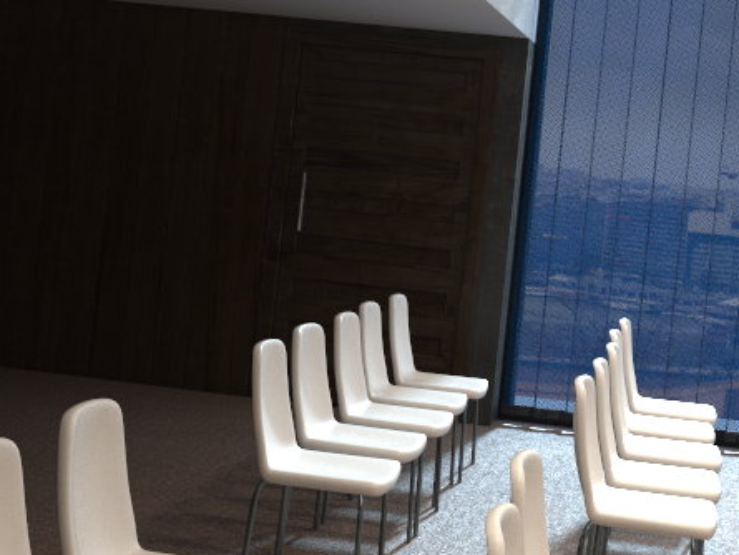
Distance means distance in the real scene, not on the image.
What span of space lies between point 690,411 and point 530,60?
273 cm

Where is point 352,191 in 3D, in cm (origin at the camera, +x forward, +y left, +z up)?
(938, 10, 55)

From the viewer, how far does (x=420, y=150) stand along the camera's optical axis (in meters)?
9.26

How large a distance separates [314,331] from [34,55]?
4.41 meters

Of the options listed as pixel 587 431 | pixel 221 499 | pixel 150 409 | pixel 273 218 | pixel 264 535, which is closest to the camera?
pixel 587 431

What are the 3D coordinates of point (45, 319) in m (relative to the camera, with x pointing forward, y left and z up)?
(9.85, 2.10, -0.26)

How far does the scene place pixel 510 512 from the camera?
320 cm

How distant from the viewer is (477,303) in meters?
9.23

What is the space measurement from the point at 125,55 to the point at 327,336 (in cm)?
226

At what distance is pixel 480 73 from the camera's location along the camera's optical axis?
9.15 metres

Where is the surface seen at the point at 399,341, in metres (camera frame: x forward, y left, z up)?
(7.94, -0.17, -0.34)

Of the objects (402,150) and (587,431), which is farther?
(402,150)

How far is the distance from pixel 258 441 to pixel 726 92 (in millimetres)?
4892

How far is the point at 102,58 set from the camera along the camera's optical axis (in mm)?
9671

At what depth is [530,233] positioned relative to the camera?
9336mm

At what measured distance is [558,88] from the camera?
9264 millimetres

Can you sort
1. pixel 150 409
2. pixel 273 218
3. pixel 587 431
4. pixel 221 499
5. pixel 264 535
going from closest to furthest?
pixel 587 431, pixel 264 535, pixel 221 499, pixel 150 409, pixel 273 218

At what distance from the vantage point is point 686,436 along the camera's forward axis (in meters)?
6.76

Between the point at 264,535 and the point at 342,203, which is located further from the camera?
the point at 342,203

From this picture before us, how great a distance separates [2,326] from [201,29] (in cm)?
236

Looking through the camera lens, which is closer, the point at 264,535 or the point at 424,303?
the point at 264,535

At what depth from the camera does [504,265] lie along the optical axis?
918 centimetres

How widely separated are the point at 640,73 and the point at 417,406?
3.19 meters
